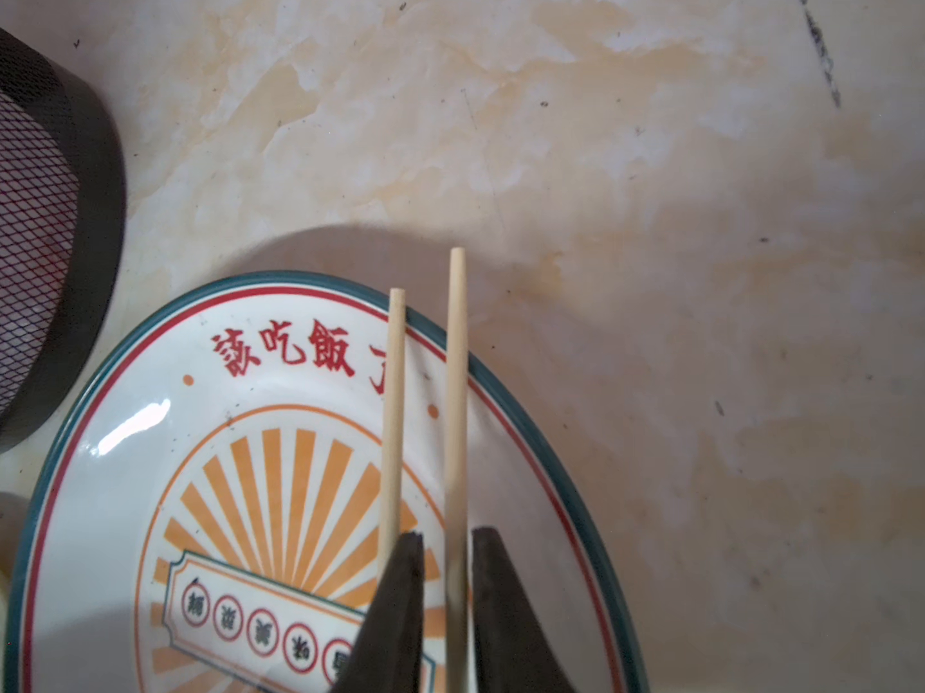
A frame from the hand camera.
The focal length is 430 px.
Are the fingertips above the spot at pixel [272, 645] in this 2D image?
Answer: yes
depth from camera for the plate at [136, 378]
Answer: 0.148 m
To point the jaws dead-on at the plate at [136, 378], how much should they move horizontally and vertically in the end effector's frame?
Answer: left by 0.106 m / up by 0.005 m
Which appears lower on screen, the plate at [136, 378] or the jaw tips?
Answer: the jaw tips
